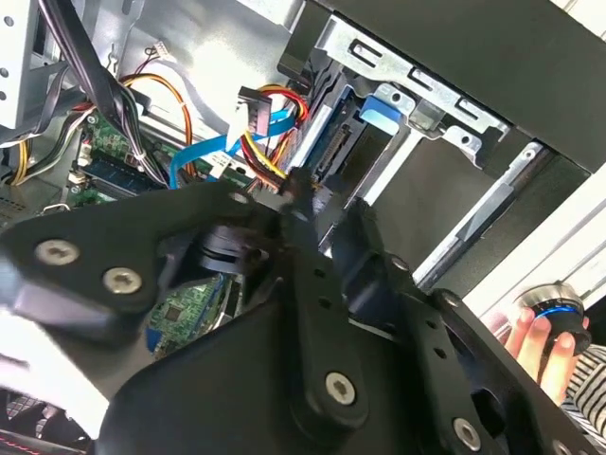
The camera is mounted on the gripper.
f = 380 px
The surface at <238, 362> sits 7 cm from the camera.
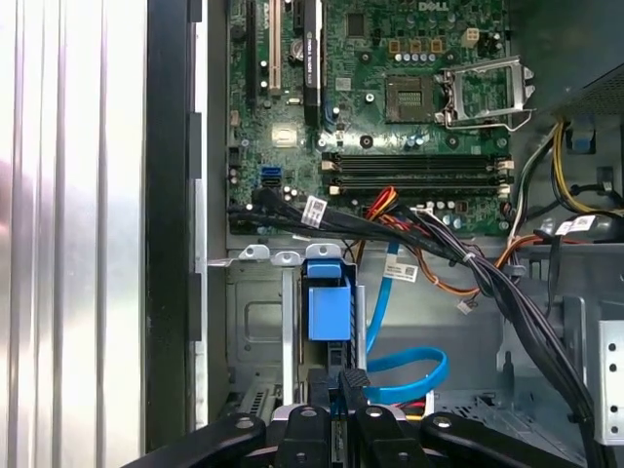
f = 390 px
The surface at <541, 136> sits 34 cm from the camera.
